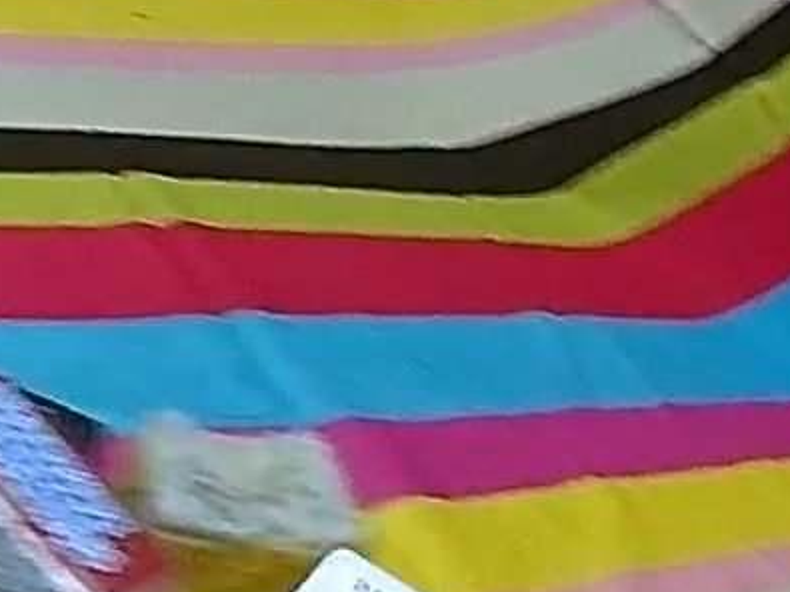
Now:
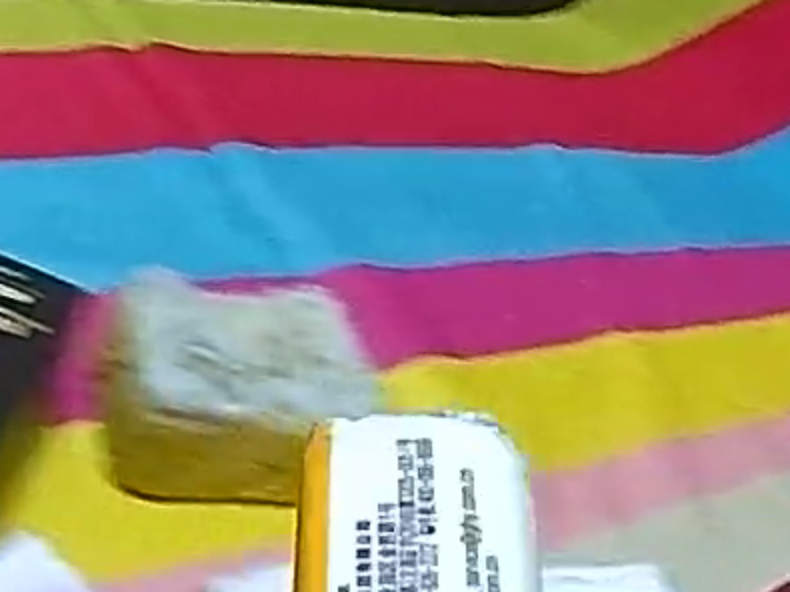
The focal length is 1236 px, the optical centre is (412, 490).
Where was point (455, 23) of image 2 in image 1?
[458, 202]
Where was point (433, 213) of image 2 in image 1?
[426, 373]
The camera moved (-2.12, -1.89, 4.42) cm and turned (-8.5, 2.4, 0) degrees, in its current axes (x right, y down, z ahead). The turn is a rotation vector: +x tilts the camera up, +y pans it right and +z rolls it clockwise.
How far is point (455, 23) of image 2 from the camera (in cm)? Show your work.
Match in image 1: (458, 202)
Lens distortion: too large to triangulate
Estimated depth ≈ 54.3 cm
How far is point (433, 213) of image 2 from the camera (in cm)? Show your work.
Match in image 1: (426, 373)
Lens distortion: small
Without the rotation = (426, 373) rotated by (8.5, -2.4, 0) degrees = (374, 184)
Disparity in x = 374 - 433 = -59 px
Pixels from centre = 374 - 412 = -38 px
Depth = (focal length × move right - pixels from centre × move ahead) / disparity = (1236 × (-2.12) - (-38) × 4.42) / (-59) = (-2620.32 - (-167.96)) / (-59) = -2452.36 / (-59) = 41.6 cm
